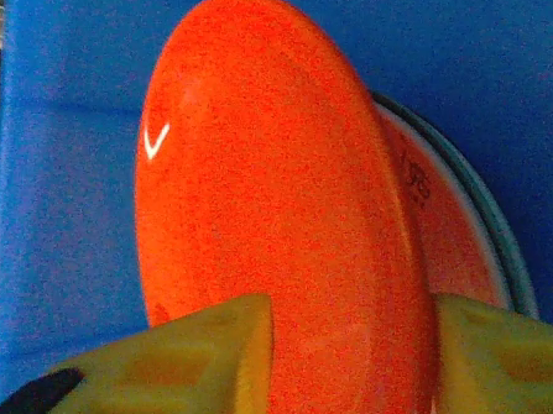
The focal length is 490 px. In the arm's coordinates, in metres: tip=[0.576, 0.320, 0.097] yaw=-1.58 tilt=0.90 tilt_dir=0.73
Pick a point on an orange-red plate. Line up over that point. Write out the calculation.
Orange-red plate: at (280, 210)
Spot straight below the gripper: (499, 281)
Offset right in the image ≈ -0.037 m
Offset up in the image ≈ 0.022 m
Image right, in the arm's axes = (cos(yaw), sin(yaw)) = (cos(-1.58), sin(-1.58)) = (-0.009, -1.000)
Image up, in the arm's axes = (-sin(yaw), cos(yaw)) = (1.000, -0.009)
Move = offset right × image right + offset up × image up = -0.037 × (-0.009, -1.000) + 0.022 × (1.000, -0.009) = (0.022, 0.037) m
New position = tip + move = (0.576, 0.320) + (0.022, 0.037) = (0.598, 0.357) m
Length of the move = √(0.022² + 0.037²) = 0.043 m
Lined up already (within 0.02 m)? 0.043 ≥ 0.02, so no
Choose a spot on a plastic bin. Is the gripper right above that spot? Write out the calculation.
Plastic bin: at (501, 24)
Spot straight below the gripper: (499, 281)
Offset right in the image ≈ 0.008 m
Offset up in the image ≈ 0.078 m
Image right, in the arm's axes = (cos(yaw), sin(yaw)) = (cos(-1.58), sin(-1.58)) = (-0.009, -1.000)
Image up, in the arm's axes = (-sin(yaw), cos(yaw)) = (1.000, -0.009)
Move = offset right × image right + offset up × image up = 0.008 × (-0.009, -1.000) + 0.078 × (1.000, -0.009) = (0.078, -0.009) m
New position = tip + move = (0.576, 0.320) + (0.078, -0.009) = (0.654, 0.311) m
Length of the move = √(0.078² + (-0.009)²) = 0.079 m
Lined up (within 0.02 m)? 0.079 ≥ 0.02, so no
